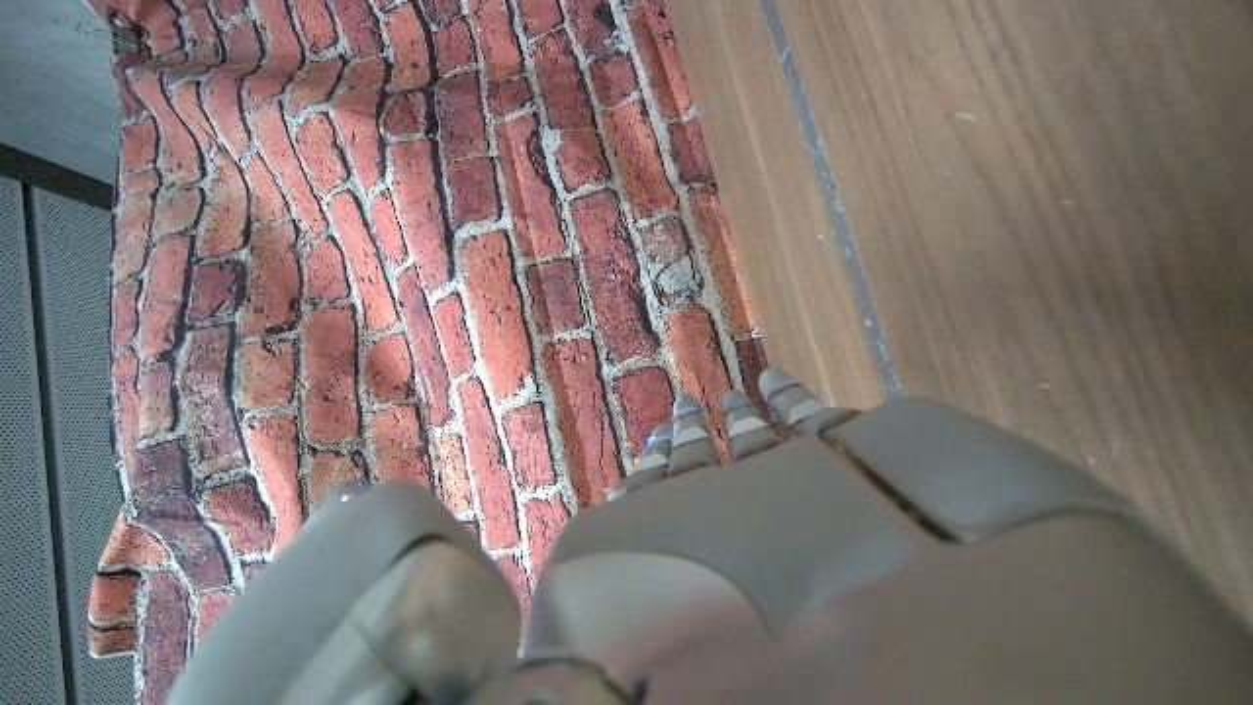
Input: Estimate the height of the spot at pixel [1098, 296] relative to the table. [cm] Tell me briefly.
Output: Its height is 0.0 centimetres.
